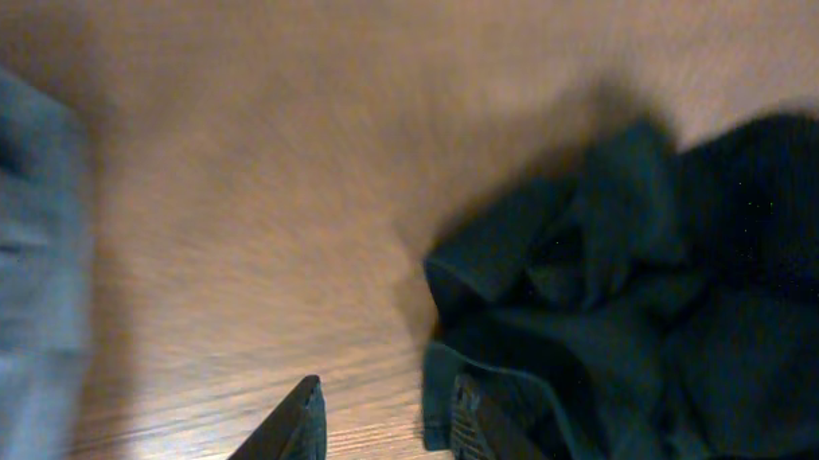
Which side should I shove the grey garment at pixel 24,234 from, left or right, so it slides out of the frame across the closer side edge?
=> Right
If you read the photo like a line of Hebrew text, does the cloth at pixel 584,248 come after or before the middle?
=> Before
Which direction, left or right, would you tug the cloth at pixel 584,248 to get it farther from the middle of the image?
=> Right
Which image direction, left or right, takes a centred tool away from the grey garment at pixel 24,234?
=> Right
